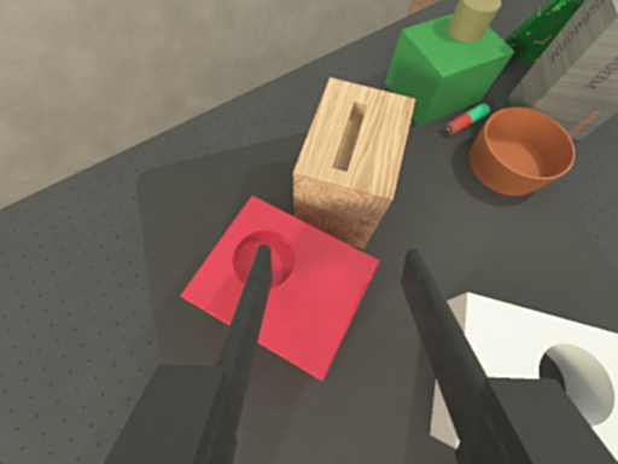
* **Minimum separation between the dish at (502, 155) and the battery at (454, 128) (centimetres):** 1.3
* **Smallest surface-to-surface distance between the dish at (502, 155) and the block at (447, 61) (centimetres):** 3.1
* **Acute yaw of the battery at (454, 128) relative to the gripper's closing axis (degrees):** 36
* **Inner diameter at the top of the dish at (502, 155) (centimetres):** 6.4
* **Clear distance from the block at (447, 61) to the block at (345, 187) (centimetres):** 6.0
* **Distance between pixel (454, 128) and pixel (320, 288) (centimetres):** 19.3
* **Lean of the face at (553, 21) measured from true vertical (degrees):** 28
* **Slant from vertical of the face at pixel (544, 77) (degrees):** 0
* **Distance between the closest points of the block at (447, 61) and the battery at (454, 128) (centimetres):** 0.7
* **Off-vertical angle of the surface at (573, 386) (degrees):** 0
